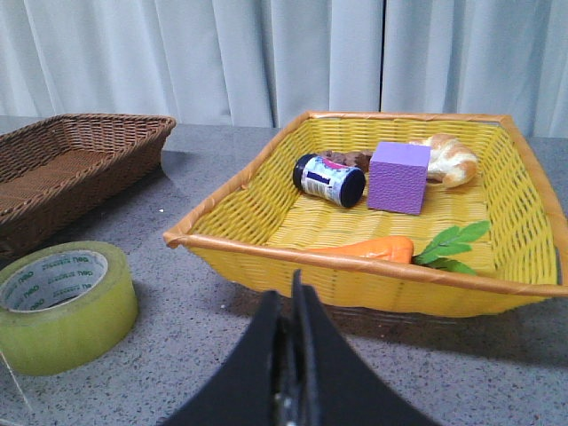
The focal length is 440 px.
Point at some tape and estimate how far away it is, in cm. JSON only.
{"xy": [69, 305], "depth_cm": 32.3}
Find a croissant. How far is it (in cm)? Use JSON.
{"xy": [453, 166], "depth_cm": 51.5}
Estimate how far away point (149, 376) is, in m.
0.32
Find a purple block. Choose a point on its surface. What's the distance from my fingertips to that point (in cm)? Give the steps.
Where the fingertips would meet: pixel (292, 322), depth ≈ 11.7 cm
Purple block: pixel (399, 164), depth ≈ 46.5 cm
Ahead = object depth - fingertip depth = 46.5 - 11.7 = 34.8 cm
Right of the fingertips ≈ 12.3 cm
Down from the fingertips ≈ -7.2 cm
Straight-line distance = √(ahead² + right² + down²) = √(34.8² + 12.3² + (-7.2)²) = 37.6 cm
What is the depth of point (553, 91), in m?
0.67
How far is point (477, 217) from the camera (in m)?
0.47
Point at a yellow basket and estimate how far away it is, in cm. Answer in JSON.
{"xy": [253, 228], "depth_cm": 44.5}
